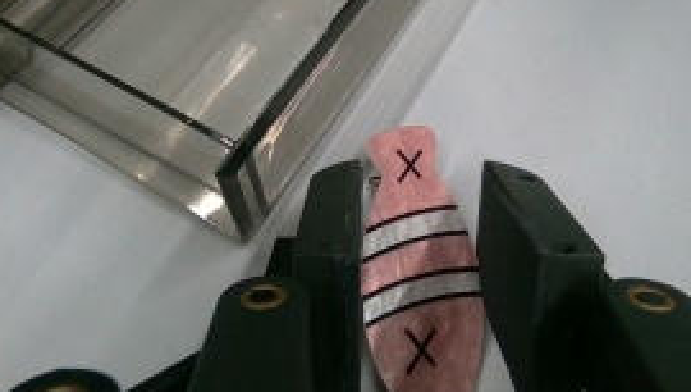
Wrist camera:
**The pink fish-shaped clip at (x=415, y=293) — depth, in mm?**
92

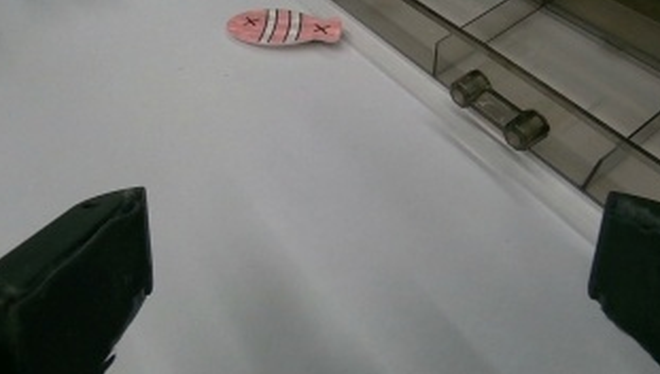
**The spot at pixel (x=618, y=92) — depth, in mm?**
176

